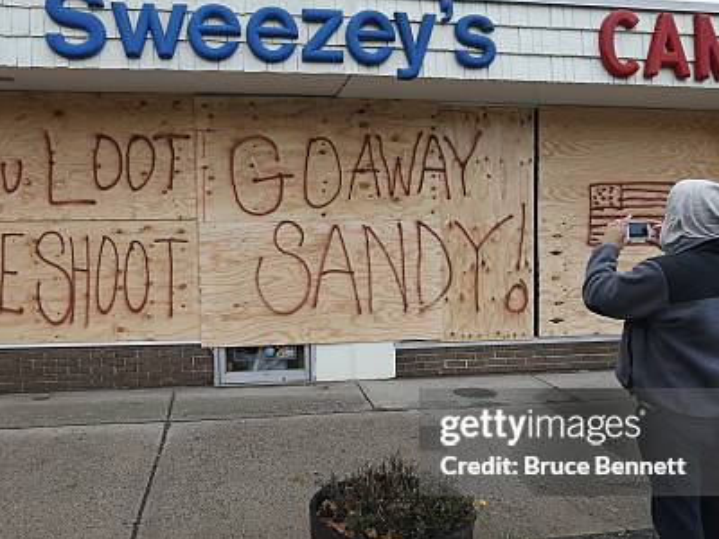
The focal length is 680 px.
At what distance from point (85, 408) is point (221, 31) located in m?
3.53

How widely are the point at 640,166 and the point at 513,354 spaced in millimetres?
2523

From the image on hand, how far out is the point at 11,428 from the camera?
17.6 feet

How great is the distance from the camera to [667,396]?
2.69 m

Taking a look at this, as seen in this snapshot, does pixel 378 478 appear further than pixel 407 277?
No

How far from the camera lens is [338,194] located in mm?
7074

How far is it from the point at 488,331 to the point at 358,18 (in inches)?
137

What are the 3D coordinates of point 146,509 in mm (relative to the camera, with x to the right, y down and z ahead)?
(-1255, 1414, 3866)

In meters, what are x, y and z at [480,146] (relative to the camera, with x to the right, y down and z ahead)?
(1.28, -1.30, 7.44)

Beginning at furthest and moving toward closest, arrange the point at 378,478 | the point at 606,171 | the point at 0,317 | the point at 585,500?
the point at 606,171, the point at 0,317, the point at 585,500, the point at 378,478

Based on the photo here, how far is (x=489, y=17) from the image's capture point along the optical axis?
6467mm

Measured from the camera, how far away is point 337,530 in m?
2.58

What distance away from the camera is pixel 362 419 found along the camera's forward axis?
5.75m

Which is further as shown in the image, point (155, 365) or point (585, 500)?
point (155, 365)

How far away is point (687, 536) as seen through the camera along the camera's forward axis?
8.50 feet

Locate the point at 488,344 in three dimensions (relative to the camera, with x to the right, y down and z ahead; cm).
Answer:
(139, 82, 746)

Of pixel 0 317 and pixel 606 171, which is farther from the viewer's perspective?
pixel 606 171

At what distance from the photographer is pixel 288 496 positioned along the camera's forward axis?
161 inches

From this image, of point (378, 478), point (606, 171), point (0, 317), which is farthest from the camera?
point (606, 171)

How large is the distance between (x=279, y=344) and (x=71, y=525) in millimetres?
3486

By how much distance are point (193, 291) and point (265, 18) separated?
265 centimetres

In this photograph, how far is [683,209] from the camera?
269 cm

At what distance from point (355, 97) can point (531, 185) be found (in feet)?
7.02
